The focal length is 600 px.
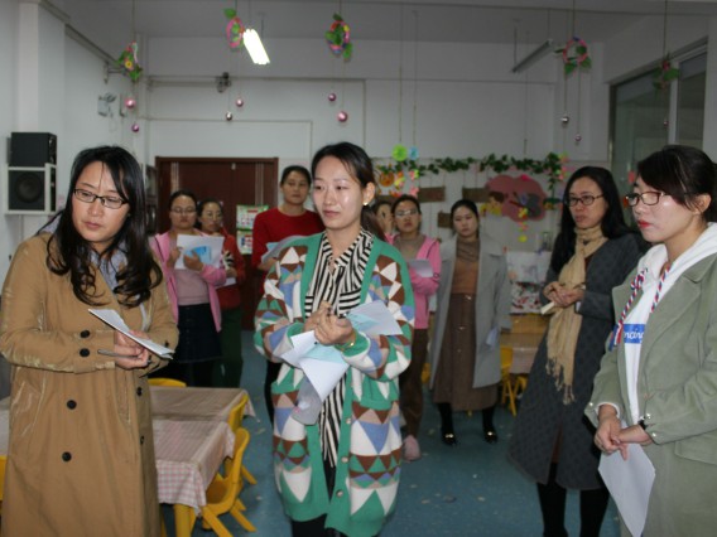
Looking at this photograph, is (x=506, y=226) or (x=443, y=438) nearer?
(x=443, y=438)

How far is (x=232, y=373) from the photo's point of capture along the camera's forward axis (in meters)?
4.49

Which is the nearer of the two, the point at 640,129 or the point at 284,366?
the point at 284,366

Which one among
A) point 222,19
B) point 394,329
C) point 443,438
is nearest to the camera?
point 394,329

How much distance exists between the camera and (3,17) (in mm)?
4483

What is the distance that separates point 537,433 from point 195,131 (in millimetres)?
6822

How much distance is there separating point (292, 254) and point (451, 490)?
2347mm

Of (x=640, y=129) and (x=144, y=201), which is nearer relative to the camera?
(x=144, y=201)

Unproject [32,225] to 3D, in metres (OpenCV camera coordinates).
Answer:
(-2.70, -0.36, 4.85)

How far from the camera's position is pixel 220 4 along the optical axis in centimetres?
649

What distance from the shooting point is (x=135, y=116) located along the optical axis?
7640mm

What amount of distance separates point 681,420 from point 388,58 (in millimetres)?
7253

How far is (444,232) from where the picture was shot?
800 centimetres

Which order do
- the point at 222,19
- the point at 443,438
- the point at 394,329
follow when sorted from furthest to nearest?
the point at 222,19, the point at 443,438, the point at 394,329

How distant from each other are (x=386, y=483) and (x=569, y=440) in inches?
39.7

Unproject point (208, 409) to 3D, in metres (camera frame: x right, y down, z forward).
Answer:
(-0.68, 0.64, 2.71)

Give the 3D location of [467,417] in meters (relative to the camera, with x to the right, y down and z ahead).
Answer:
(0.91, 1.24, 4.99)

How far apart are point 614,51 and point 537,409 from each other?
6.48 metres

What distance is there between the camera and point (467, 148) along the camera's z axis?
8079 millimetres

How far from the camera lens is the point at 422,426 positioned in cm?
472

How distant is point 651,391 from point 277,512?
2185 millimetres

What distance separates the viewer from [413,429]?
4013mm

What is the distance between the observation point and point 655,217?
1.64 m
